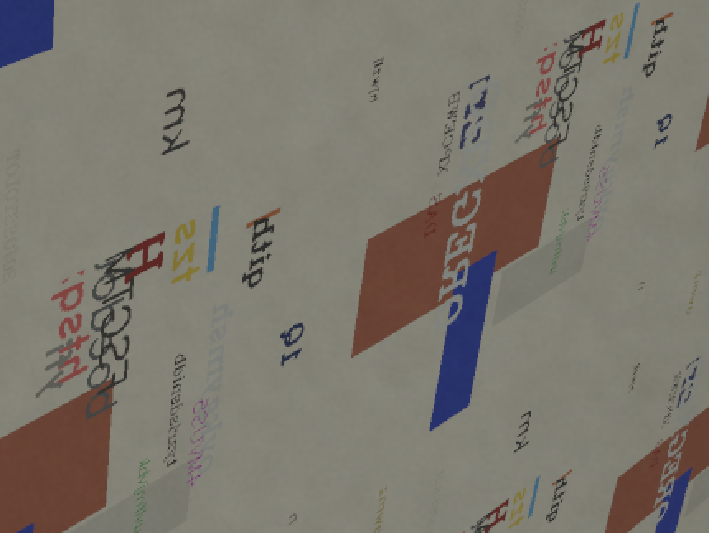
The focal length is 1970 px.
Pixel x=112, y=500 has a depth from the camera of 31 centimetres.
Pixel x=75, y=177 is at a depth of 27 centimetres.
In this photo, of pixel x=638, y=522 and pixel x=291, y=495, the more distant one is pixel x=638, y=522.
Measured from the camera, pixel x=538, y=327 is 40 centimetres away.
The distance separating pixel x=638, y=522 and pixel x=112, y=500 is roughly 22 centimetres.
A string stretched from pixel x=96, y=187 to pixel x=538, y=327 would measure 15 centimetres.
